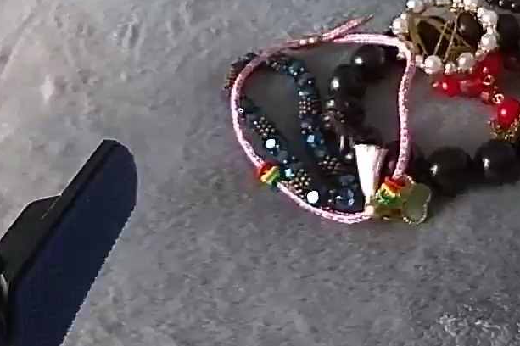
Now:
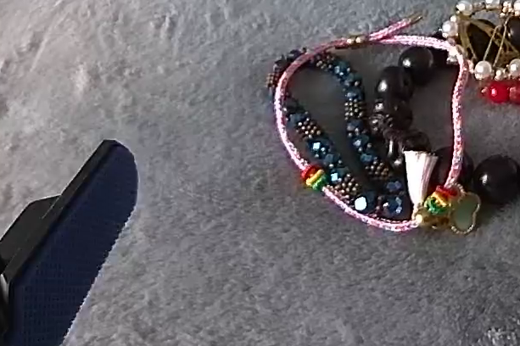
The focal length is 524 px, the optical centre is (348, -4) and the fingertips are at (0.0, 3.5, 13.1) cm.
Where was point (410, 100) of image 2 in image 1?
[363, 97]
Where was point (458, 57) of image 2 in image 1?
[407, 53]
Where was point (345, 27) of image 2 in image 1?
[300, 29]
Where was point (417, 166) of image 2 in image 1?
[367, 159]
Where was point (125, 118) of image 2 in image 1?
[89, 124]
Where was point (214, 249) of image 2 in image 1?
[174, 246]
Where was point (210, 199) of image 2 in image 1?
[169, 199]
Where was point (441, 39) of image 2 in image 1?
[391, 36]
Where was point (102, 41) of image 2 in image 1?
[67, 51]
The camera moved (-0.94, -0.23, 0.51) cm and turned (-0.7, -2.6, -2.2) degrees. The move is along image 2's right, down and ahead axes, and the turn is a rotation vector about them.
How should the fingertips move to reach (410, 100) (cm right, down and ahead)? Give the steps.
In image 1: (363, 97)
Lens distortion: small
With the camera's turn undone = (363, 97) rotated by (0.7, 2.6, 2.2) degrees = (383, 92)
Disparity in x = 383 − 410 = -27 px
Pixels from centre = 383 − 348 = 35 px
Depth = (focal length × move right − pixels from centre × move ahead) ÷ disparity = (524 × (-0.94) − 35 × 0.51) ÷ (-27) = (-492.56 − 17.85) ÷ (-27) = -510.41 ÷ (-27) = 18.9 cm
Right of the camera = (x − centre x) × depth ÷ focal length = (410 − 348) × 18.9 ÷ 524 = 2.2 cm
Down from the camera = (y − centre y) × depth ÷ focal length = (100 − (-4)) × 18.9 ÷ 524 = 3.8 cm
From the fingertips = (right, down, depth) − fingertips = (2.2, 3.8, 18.9) − (0.0, 3.5, 13.1) = (2.2, 0.3, 5.8) cm
Between the fingers? no
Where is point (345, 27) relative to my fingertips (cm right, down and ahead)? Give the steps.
In image 1: (300, 29)
Lens distortion: small
With the camera's turn undone = (300, 29) rotated by (0.7, 2.6, 2.2) degrees = (323, 21)
Disparity in x = 323 − 345 = -22 px
Pixels from centre = 323 − 348 = -25 px
Depth = (focal length × move right − pixels from centre × move ahead) ÷ disparity = (524 × (-0.94) − (-25) × 0.51) ÷ (-22) = (-492.56 − (-12.75)) ÷ (-22) = -479.81 ÷ (-22) = 21.8 cm
Right of the camera = (x − centre x) × depth ÷ focal length = (345 − 348) × 21.8 ÷ 524 = -0.1 cm
Down from the camera = (y − centre y) × depth ÷ focal length = (27 − (-4)) × 21.8 ÷ 524 = 1.3 cm
From the fingertips = (right, down, depth) − fingertips = (-0.1, 1.3, 21.8) − (0.0, 3.5, 13.1) = (-0.1, -2.2, 8.7) cm
Between the fingers? no
